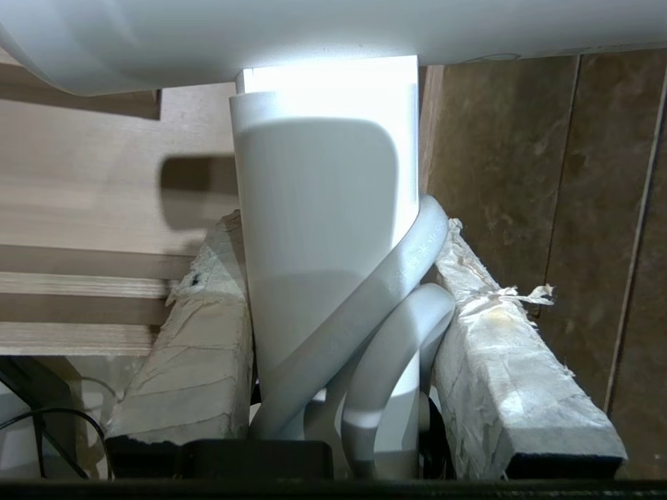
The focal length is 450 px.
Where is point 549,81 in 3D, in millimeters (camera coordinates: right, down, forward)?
(210, -165, 457)

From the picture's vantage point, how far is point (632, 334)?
0.361 metres

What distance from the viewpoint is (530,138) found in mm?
476

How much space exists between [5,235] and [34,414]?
0.224 m

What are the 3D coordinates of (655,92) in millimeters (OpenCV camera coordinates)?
(244, -120, 359)

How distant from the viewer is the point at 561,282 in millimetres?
429

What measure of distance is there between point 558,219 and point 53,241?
0.506 metres

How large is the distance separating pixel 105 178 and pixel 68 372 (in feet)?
1.349

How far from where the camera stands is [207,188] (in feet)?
1.633

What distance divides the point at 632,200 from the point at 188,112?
0.422 m

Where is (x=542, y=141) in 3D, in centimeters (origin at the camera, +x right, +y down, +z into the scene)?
(20.5, -10.7, 46.0)

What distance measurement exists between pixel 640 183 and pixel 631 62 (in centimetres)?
10.0

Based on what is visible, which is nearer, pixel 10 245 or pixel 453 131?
pixel 10 245

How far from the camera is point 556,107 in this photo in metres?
0.447

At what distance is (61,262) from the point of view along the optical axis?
41.1 cm

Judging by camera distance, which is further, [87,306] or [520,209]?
[520,209]

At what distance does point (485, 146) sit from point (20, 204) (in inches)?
20.20

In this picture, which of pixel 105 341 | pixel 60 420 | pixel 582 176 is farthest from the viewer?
pixel 60 420

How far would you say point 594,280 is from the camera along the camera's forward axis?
39.7 centimetres

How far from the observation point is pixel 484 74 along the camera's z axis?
1.804ft

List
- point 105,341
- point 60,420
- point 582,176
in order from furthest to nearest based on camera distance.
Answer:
1. point 60,420
2. point 582,176
3. point 105,341

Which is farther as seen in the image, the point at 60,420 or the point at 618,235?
the point at 60,420

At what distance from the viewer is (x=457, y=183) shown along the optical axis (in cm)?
59.0
